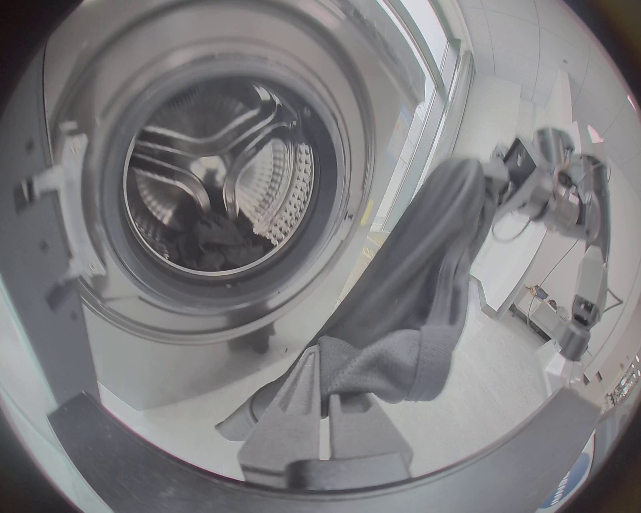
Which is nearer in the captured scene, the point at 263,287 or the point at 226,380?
the point at 263,287

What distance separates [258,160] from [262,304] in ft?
1.270

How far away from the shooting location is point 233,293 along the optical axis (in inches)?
10.50

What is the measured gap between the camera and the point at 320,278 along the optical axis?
1.242 feet

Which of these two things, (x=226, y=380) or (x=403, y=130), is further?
(x=226, y=380)

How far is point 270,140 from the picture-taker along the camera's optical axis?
0.422 m

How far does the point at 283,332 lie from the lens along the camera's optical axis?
39.3 cm

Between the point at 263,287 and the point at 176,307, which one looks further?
the point at 263,287

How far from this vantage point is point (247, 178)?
1.439 feet

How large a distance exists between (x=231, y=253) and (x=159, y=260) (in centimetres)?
13.4

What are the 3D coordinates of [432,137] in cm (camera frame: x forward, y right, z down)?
(147.2, 125.4, -132.0)

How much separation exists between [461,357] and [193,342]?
3.740 feet

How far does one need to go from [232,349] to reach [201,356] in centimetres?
6.3

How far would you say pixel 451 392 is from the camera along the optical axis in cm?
49.0

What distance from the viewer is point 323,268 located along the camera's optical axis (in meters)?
0.370

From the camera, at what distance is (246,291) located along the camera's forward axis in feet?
0.927

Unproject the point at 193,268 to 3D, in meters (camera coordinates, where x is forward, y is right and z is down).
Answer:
(0.262, -0.222, 0.022)

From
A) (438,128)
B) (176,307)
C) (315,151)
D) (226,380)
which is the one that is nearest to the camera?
(176,307)

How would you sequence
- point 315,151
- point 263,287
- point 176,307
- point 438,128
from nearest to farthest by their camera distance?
point 176,307 → point 315,151 → point 263,287 → point 438,128

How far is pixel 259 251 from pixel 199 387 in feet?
1.158

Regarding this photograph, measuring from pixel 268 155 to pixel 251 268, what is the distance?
340 mm

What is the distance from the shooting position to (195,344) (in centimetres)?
22.6

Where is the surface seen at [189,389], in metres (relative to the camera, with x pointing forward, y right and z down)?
(0.269, -0.293, 0.301)
